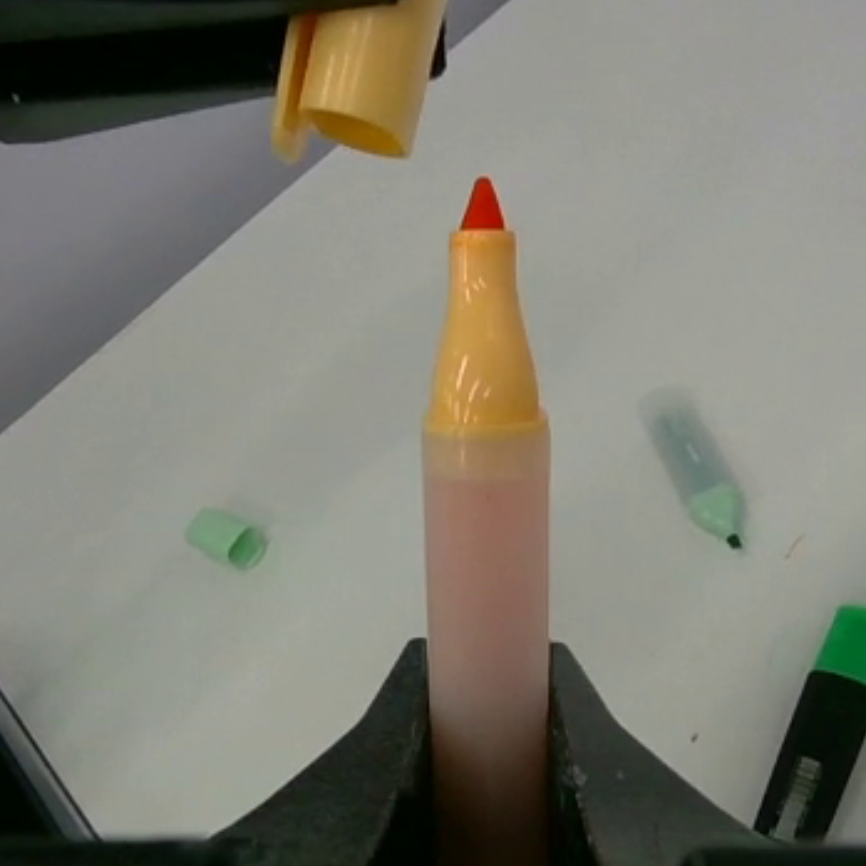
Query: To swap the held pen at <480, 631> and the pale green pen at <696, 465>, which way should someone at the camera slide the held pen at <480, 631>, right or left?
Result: right
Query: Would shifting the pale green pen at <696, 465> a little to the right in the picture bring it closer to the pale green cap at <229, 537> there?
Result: no
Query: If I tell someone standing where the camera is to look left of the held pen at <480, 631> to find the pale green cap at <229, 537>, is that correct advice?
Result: yes
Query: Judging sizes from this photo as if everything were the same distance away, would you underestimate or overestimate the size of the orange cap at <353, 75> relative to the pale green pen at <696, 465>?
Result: overestimate
